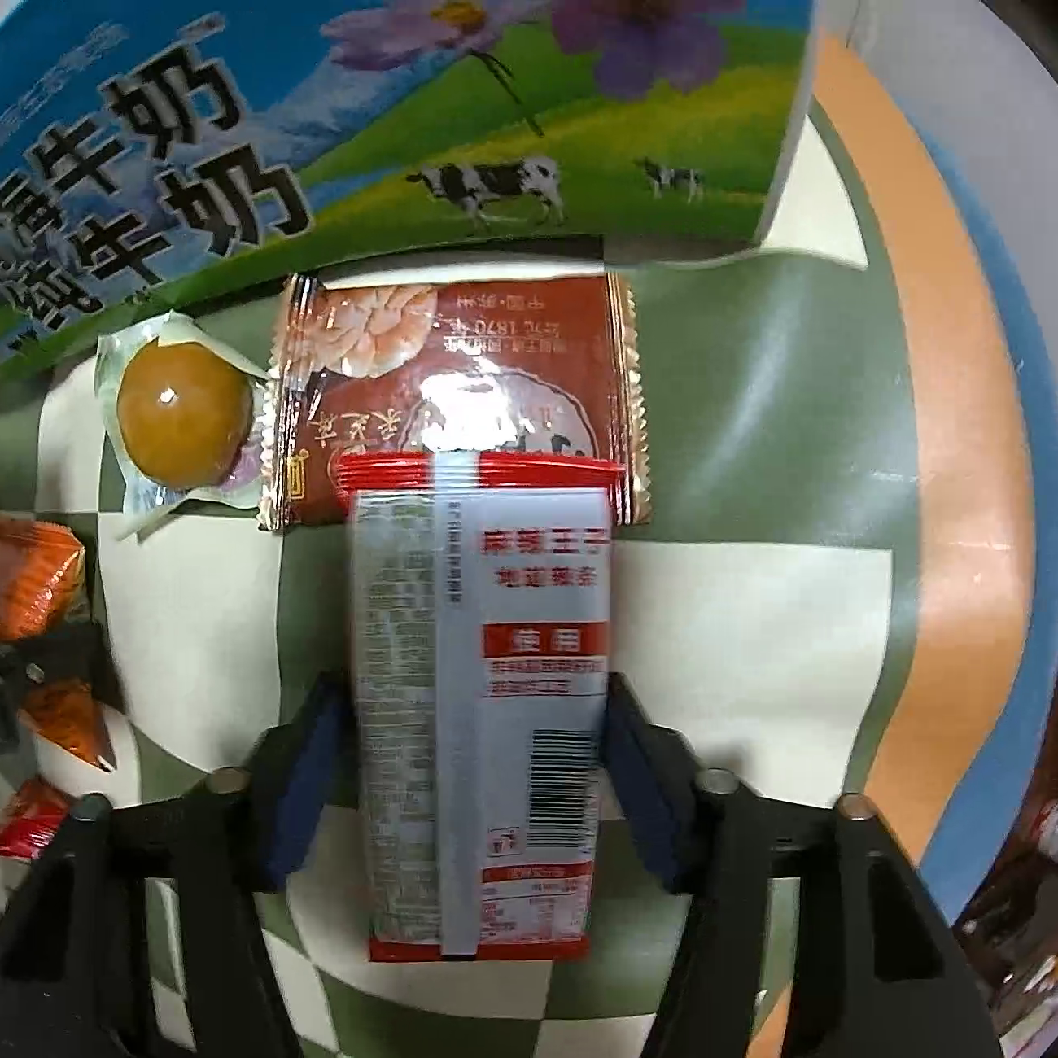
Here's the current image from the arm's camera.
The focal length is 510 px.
<question>Any idea how wide the red-and-white packet at pixel (480,556) is?
Options: 507 mm | 239 mm | 53 mm | 113 mm</question>
<answer>53 mm</answer>
<question>What's the depth to the red-and-white packet at pixel (480,556)?
Options: 48 mm | 150 mm | 103 mm | 70 mm</question>
<answer>103 mm</answer>
